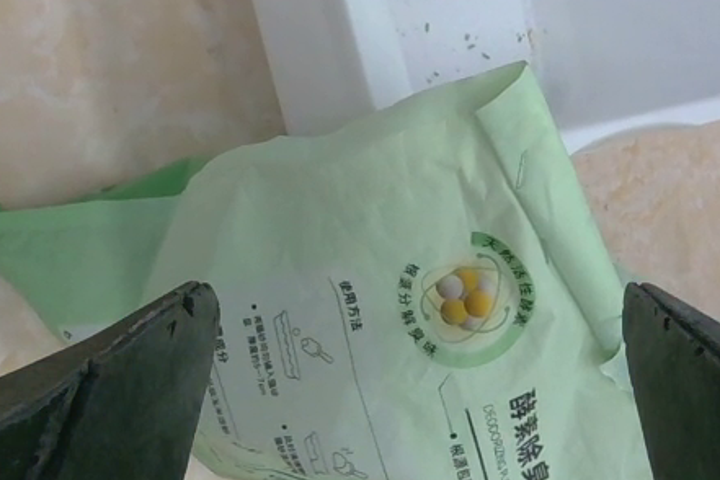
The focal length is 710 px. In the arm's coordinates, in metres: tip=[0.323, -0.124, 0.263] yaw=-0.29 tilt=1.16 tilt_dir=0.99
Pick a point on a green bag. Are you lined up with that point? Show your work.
Green bag: pixel (389, 239)
Spot straight below the gripper: (144, 332)
Gap right in the image: about 0.036 m
Gap up in the image: about 0.026 m
Image right, in the arm's axes = (cos(yaw), sin(yaw)) = (cos(-0.29), sin(-0.29)) = (0.958, -0.286)
Image up, in the arm's axes = (-sin(yaw), cos(yaw)) = (0.286, 0.958)
Move = gap right * image right + gap up * image up = 0.036 * (0.958, -0.286) + 0.026 * (0.286, 0.958) = (0.042, 0.015) m
New position = tip + move = (0.323, -0.124) + (0.042, 0.015) = (0.365, -0.109) m
Length of the move = sqrt(0.042^2 + 0.015^2) = 0.045 m
Lined up (within 0.02 m)? 0.045 >= 0.02, so no
